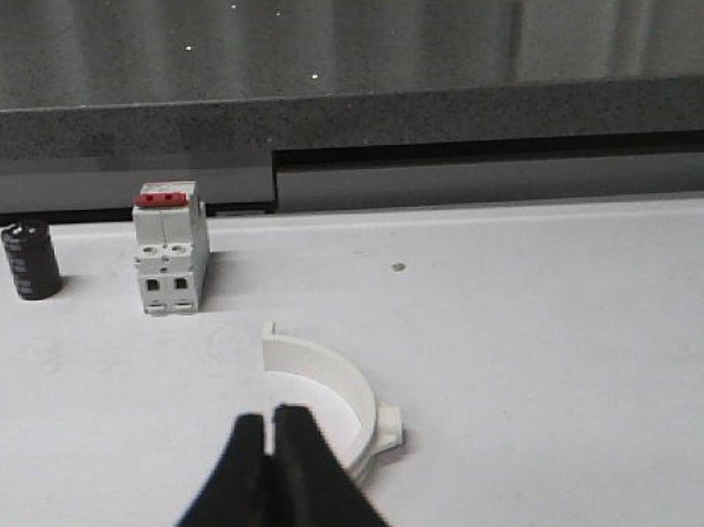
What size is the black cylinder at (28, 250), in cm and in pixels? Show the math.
Real size ≈ 5.3 cm
Edges: (21, 221), (41, 298)
Size in the image = √((41 - 21)² + (298 - 221)²) = 80 px
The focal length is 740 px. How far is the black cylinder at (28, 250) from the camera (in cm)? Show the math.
Depth = focal length · real size / size in the image = 740 · 5.3 / 80 = 49.0 cm
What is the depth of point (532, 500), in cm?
32.3
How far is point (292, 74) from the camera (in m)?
0.573
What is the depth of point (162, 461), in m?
0.358
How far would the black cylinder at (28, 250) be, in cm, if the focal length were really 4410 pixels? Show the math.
Depth = focal length · real size / size in the image = 4410 · 5.3 / 80 = 292.2 cm
